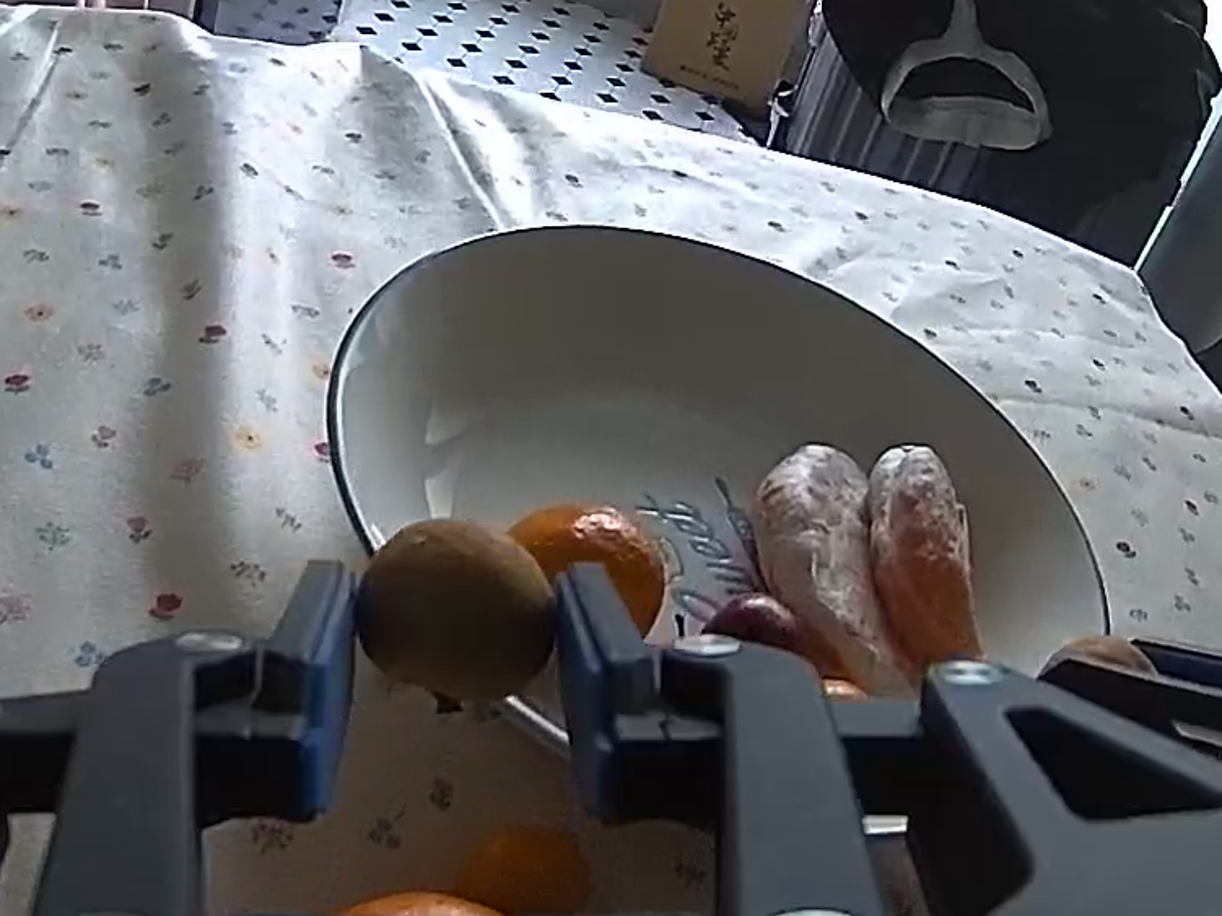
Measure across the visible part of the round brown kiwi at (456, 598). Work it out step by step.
True size ≈ 2.2 cm
Opposite edges: (456, 521), (456, 700)
Size in pixels = 700 - 521 = 179 px
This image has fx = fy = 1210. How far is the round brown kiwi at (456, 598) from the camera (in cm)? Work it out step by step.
Distance from the camera = focal length × true size / size in pixels = 1210 × 2.2 / 179 = 14.9 cm
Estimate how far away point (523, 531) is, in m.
0.257
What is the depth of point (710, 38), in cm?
247.2
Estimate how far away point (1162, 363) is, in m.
0.484
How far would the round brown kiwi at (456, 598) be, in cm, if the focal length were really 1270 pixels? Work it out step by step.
Distance from the camera = focal length × true size / size in pixels = 1270 × 2.2 / 179 = 15.6 cm
